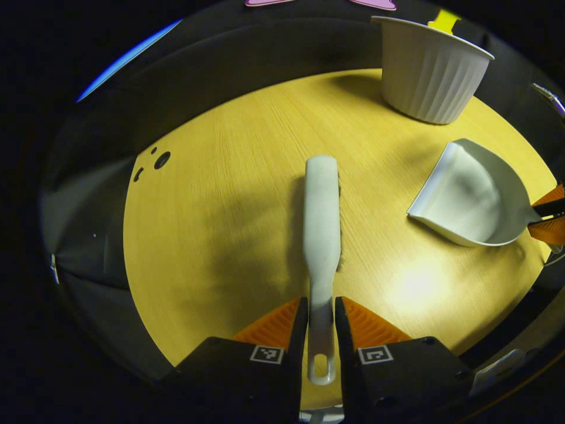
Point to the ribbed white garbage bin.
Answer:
(429, 70)

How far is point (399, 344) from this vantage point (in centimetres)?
5.4

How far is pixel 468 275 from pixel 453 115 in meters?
0.32

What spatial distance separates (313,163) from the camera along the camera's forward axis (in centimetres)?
16.4

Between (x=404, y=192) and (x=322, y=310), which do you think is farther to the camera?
(x=404, y=192)

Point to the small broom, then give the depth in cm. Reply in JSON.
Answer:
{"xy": [322, 206], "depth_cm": 14.5}

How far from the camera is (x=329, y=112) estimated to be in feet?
0.89

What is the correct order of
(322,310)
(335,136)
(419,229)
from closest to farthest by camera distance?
(322,310)
(419,229)
(335,136)

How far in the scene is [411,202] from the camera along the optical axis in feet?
0.62

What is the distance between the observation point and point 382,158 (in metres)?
0.22

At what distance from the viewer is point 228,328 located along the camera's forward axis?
0.18m

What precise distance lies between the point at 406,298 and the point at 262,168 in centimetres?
25.3

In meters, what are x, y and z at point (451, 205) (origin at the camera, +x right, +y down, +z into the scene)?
(0.218, -0.012, 0.173)

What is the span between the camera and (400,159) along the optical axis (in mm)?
214

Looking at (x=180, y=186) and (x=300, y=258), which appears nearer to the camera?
(x=300, y=258)

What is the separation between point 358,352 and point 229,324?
17.2 centimetres

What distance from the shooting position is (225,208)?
0.23 metres

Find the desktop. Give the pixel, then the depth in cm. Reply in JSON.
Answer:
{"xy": [224, 235], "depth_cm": 22.2}

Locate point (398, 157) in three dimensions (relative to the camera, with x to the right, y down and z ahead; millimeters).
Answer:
(157, -89, 216)

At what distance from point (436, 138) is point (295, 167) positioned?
0.26 metres
